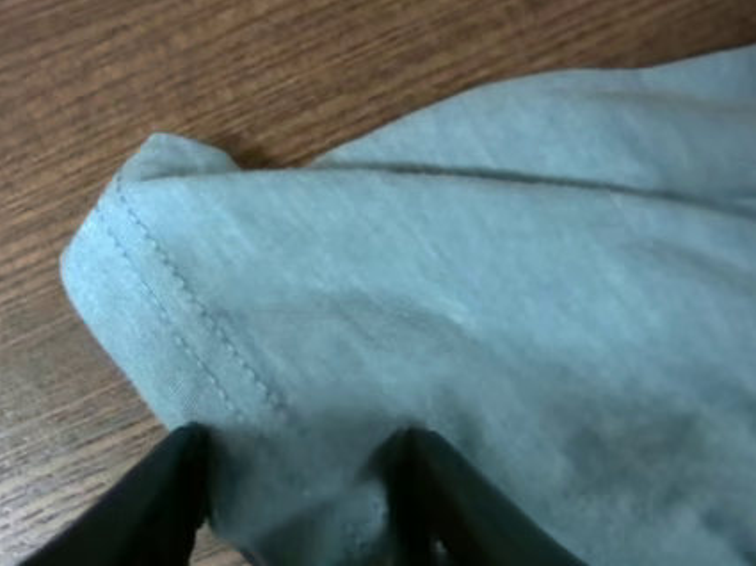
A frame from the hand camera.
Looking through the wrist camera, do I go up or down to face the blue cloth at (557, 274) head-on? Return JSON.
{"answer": "up"}

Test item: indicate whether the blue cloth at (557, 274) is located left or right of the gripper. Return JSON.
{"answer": "right"}

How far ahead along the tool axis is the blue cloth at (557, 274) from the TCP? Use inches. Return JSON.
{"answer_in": 0.7}

